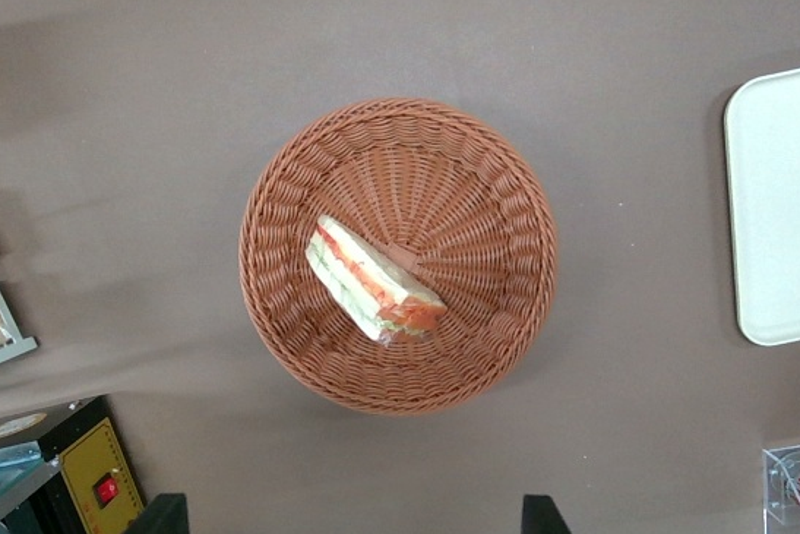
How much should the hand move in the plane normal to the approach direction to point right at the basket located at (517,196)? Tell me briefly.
I'd say 12.0 cm right and 10.6 cm up.
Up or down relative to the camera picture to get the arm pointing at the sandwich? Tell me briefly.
Shift up.
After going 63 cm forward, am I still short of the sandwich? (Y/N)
N.
